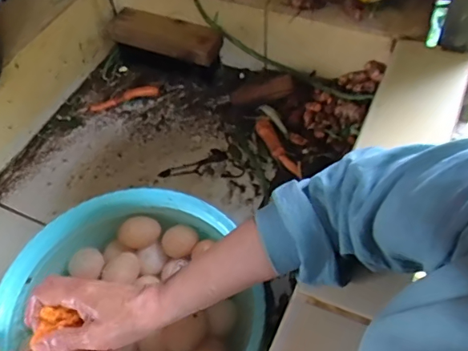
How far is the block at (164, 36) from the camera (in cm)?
77.4
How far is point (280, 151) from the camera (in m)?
0.682
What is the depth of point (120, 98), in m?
0.769
